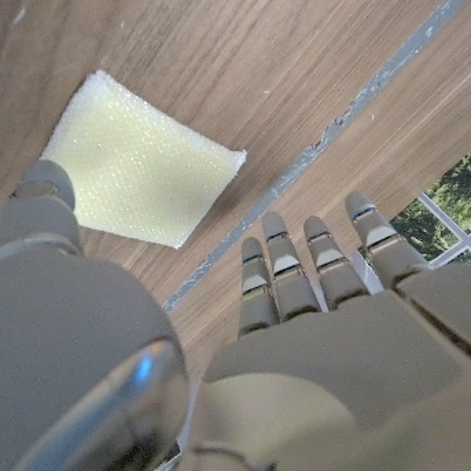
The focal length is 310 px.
### How much is the width of the pale yellow sponge located at x=151, y=173? No need to be exact.
about 10 centimetres

### Depth reading at the pale yellow sponge located at x=151, y=173? No need to be exact.
about 18 centimetres

